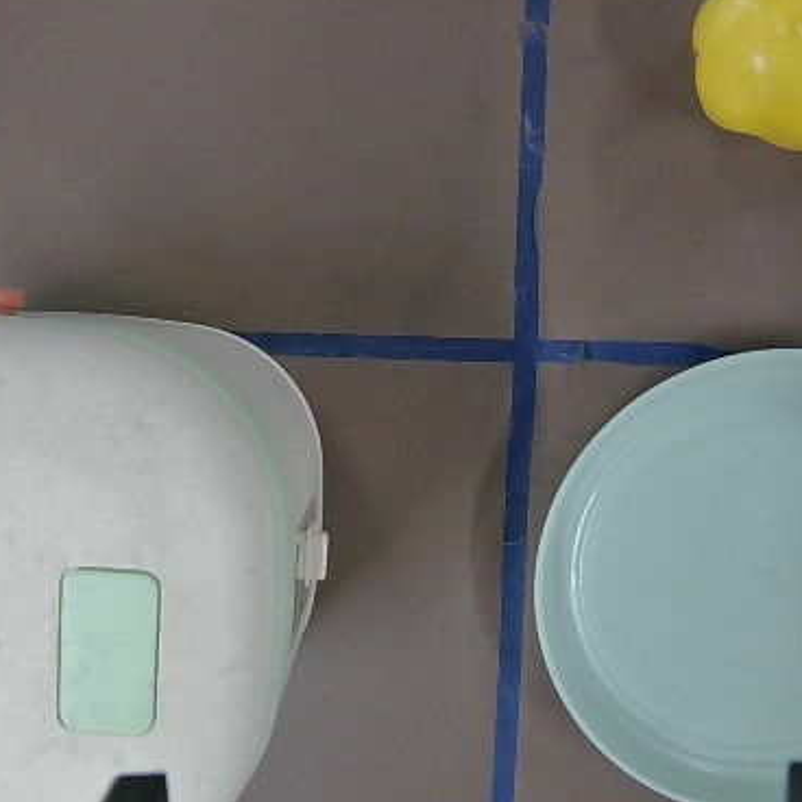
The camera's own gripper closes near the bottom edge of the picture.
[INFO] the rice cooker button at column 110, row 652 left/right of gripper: Left.
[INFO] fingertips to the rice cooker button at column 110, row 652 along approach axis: 0.11 meters.
